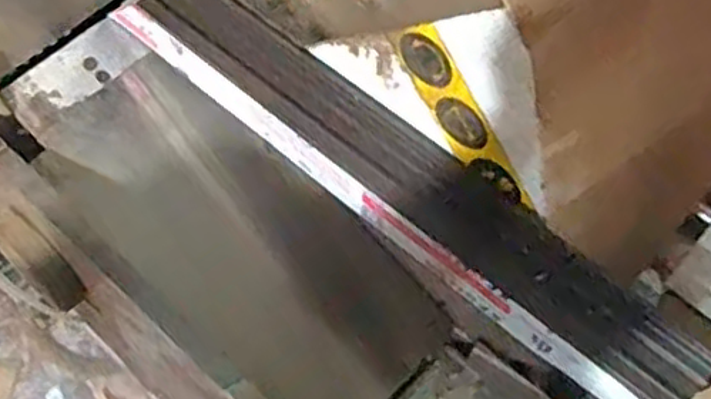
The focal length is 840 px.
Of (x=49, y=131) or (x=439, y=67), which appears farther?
(x=49, y=131)

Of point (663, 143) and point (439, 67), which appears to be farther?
point (663, 143)

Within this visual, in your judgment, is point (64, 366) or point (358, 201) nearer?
point (358, 201)

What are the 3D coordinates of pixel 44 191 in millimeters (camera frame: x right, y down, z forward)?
(-247, -6, 652)

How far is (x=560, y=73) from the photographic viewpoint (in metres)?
0.486

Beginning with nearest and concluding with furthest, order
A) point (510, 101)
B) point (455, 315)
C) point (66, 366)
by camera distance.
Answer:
point (510, 101), point (455, 315), point (66, 366)

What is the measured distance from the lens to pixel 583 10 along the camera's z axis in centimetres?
48.1

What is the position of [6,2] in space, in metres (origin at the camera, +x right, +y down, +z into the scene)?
(-0.319, -0.181, 0.747)

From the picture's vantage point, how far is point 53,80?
710mm

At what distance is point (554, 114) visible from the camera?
1.646 ft

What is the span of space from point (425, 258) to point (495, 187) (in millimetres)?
73

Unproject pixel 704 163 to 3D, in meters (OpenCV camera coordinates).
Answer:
(0.256, -0.027, 0.632)

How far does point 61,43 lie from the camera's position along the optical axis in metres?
0.728

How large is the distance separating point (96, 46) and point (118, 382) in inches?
38.46

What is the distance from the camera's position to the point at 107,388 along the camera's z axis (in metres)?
1.552

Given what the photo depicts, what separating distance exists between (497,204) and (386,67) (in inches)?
4.64

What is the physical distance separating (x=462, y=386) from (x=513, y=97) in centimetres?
38.3

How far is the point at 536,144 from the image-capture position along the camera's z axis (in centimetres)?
50.4

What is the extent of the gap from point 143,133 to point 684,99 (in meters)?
0.435

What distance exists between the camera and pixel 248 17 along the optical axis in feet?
2.060

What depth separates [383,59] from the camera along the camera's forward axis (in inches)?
21.86

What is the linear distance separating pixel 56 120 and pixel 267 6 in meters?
0.221

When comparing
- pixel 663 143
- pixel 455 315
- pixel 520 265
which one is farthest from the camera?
pixel 455 315
